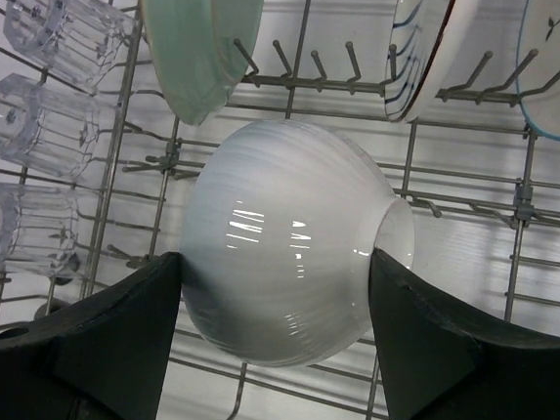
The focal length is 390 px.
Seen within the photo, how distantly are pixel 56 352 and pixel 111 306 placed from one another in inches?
0.94

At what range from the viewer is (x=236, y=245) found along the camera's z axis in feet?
0.46

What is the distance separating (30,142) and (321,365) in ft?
0.99

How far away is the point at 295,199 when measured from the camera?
140mm

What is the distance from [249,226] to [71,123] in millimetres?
249

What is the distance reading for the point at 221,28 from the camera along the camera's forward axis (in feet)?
0.76

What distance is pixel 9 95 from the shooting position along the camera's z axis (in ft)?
0.98

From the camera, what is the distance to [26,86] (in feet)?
0.97

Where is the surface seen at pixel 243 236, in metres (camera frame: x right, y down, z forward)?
(-0.013, 0.010, 0.139)

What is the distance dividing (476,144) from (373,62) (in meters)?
0.12

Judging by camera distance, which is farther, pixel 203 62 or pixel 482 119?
pixel 482 119

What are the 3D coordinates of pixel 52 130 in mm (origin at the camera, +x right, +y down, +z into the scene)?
(-179, -63, 304)

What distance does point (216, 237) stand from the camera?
143 millimetres

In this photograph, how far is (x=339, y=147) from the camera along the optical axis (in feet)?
0.51

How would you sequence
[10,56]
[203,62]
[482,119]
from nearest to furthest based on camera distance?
[203,62]
[482,119]
[10,56]

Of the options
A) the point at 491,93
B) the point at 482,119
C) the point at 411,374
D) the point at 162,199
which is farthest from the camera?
the point at 162,199

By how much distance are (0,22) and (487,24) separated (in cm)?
57.5

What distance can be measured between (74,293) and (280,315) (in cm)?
33.6

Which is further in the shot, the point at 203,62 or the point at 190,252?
the point at 203,62

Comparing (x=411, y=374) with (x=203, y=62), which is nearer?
(x=411, y=374)

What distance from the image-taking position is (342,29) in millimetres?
374

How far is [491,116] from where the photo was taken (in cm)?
33.0

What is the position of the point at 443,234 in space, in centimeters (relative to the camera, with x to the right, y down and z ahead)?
(14.0, 2.1, 32.7)
